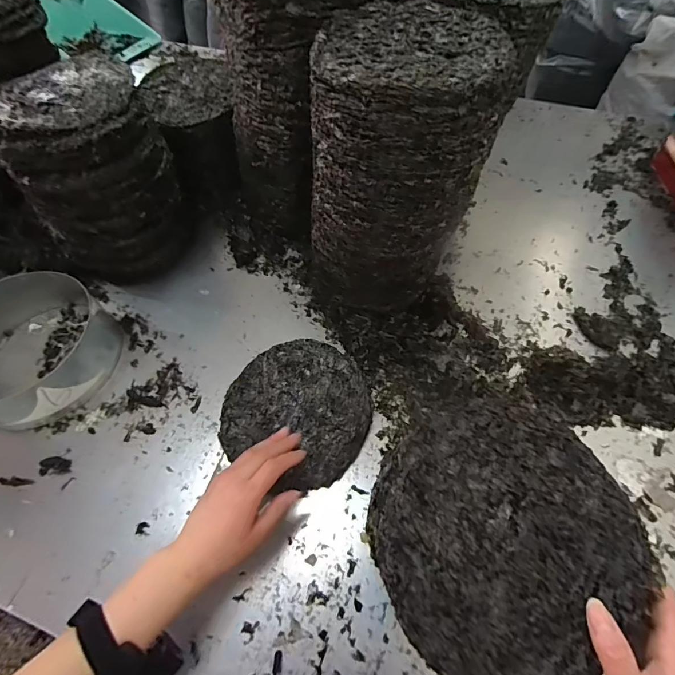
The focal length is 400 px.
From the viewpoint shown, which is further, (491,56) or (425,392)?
(425,392)

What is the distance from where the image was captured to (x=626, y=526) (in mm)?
317

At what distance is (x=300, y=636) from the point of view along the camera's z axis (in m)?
0.46

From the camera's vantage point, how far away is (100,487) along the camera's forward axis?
53.1 cm

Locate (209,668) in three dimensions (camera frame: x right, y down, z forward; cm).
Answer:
(-12.8, 33.4, 45.3)

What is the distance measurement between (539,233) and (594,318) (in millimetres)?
188

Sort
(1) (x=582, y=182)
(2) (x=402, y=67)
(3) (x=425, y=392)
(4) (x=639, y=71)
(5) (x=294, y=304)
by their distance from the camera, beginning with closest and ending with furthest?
1. (2) (x=402, y=67)
2. (3) (x=425, y=392)
3. (5) (x=294, y=304)
4. (1) (x=582, y=182)
5. (4) (x=639, y=71)

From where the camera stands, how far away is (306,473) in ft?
1.70

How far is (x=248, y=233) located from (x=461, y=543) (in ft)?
1.89

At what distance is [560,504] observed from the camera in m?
0.33

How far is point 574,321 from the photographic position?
0.61 meters

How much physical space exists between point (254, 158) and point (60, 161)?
23.9cm

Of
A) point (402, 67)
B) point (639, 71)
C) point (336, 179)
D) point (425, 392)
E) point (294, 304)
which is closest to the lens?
point (402, 67)

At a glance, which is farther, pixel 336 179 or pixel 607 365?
pixel 607 365

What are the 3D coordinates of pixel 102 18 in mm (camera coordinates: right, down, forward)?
(-659, -901, 1069)

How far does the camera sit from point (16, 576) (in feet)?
1.62

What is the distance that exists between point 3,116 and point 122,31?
888mm

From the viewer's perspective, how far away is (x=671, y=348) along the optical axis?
1.886 feet

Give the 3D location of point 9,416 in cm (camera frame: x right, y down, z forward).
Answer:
(-41.2, 9.5, 53.9)

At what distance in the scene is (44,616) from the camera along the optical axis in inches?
18.75

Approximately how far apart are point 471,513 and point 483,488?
2.2 cm

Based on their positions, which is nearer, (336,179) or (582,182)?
(336,179)

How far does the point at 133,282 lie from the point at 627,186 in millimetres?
938
